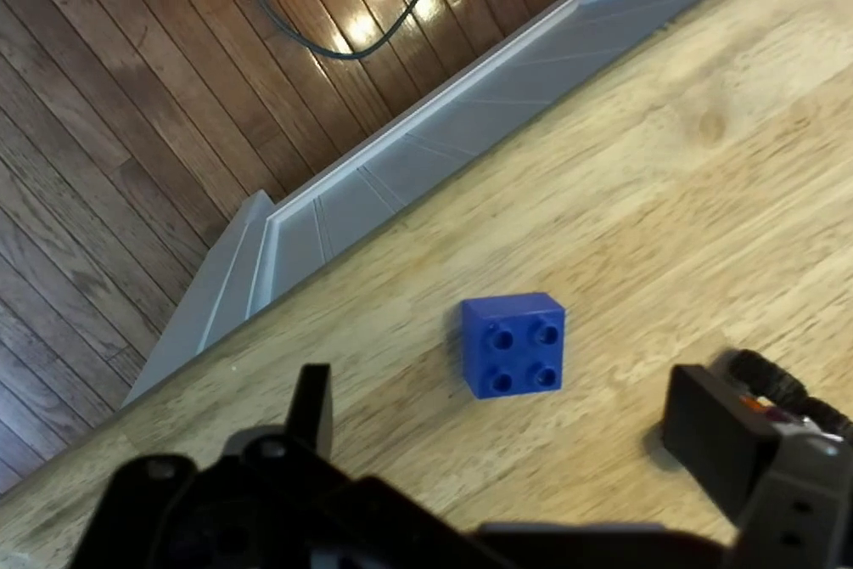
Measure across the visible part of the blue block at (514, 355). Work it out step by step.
Physical span ≈ 3.4 cm
Edges: (510, 296), (518, 394)
Apparent span = √((518 - 510)² + (394 - 296)²) = 98 px
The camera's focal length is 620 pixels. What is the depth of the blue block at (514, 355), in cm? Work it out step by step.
Distance from the camera = focal length × physical span / apparent span = 620 × 3.4 / 98 = 21.5 cm
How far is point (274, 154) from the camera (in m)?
1.066
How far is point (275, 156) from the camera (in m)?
1.067
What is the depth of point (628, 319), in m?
0.240
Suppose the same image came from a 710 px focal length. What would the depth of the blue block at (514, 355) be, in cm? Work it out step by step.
Distance from the camera = focal length × physical span / apparent span = 710 × 3.4 / 98 = 24.6 cm
